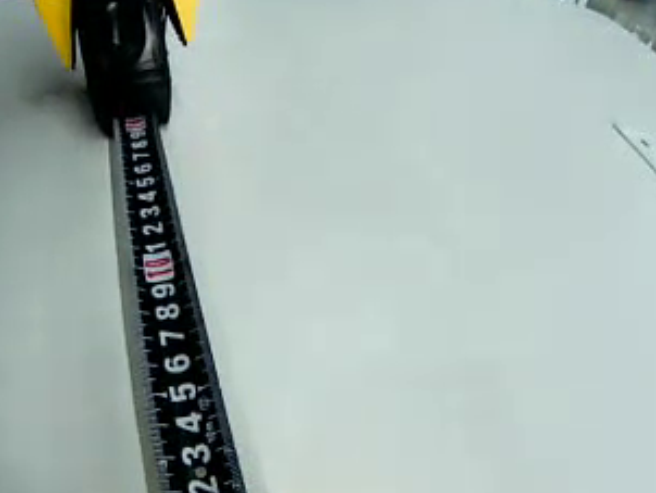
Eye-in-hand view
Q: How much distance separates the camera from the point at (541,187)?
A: The point at (541,187) sits about 25.8 cm away.
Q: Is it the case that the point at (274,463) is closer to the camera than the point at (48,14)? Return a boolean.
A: True
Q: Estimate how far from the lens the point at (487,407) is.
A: It's roughly 15.7 cm from the lens.
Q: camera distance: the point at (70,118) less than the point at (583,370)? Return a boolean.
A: False
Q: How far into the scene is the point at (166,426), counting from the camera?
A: 11.9 cm from the camera.
